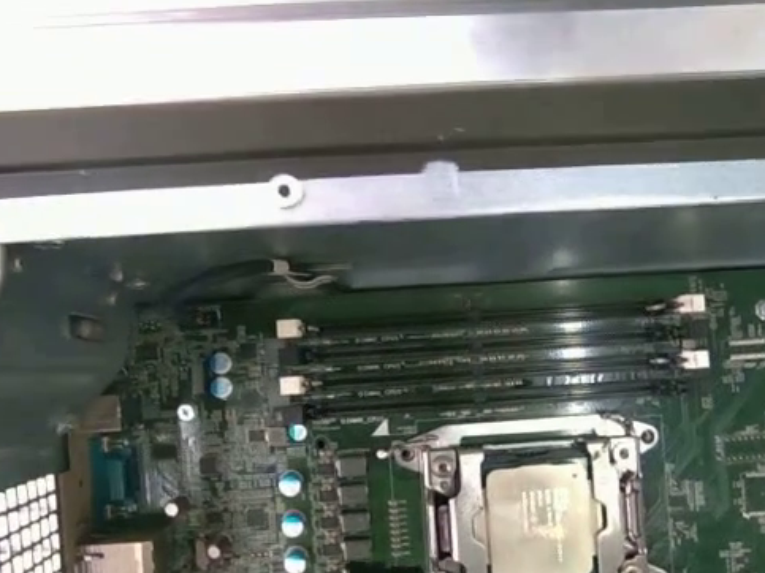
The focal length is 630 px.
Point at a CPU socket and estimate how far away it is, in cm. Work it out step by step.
Position in the image: (534, 499)
Opposite edges: (427, 526), (642, 511)
Apparent size = sqrt((642 - 427)^2 + (526 - 511)^2) = 216 px
Actual size ≈ 8.3 cm
Distance from the camera = focal length * actual size / apparent size = 630 * 8.3 / 216 = 24.2 cm
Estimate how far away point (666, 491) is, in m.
0.245
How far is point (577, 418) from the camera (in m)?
0.243
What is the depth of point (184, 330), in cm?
24.1
